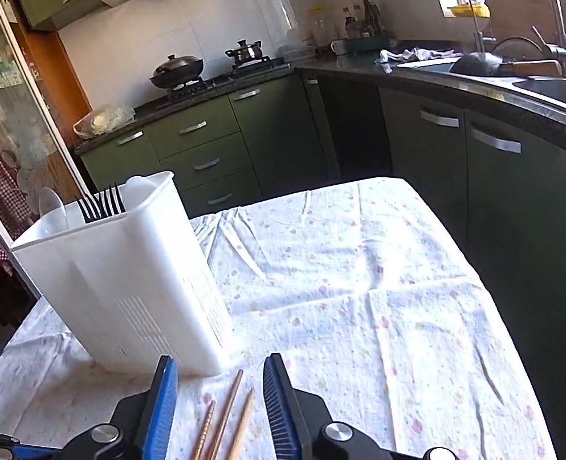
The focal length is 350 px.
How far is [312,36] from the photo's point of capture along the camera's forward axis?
211.4 cm

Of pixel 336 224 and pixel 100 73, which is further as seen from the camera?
pixel 100 73

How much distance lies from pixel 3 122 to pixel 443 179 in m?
1.589

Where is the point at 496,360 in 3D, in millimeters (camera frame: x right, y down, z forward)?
(162, 85, 211)

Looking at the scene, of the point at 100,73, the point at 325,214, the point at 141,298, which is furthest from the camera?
the point at 100,73

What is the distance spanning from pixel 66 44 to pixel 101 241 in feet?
7.894

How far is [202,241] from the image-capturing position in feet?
1.548

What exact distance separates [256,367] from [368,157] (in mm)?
1143

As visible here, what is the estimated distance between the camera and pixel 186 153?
180.7 centimetres

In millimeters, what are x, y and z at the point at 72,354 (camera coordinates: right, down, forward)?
(-234, 135, 324)

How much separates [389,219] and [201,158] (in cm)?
158.6

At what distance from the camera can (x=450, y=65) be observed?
88.9cm

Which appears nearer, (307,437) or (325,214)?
(307,437)

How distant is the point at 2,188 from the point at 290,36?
1.927 meters

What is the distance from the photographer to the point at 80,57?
1.860m

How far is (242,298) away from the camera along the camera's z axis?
34.1cm

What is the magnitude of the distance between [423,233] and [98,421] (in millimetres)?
372

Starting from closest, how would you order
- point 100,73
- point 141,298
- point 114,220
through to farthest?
1. point 114,220
2. point 141,298
3. point 100,73

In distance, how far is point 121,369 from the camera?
11.04 inches

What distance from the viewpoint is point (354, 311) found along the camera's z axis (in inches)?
11.44

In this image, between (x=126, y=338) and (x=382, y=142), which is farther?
(x=382, y=142)

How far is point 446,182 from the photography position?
0.780 metres

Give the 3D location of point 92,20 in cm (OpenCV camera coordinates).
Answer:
(-113.4, -144.3, 176.6)
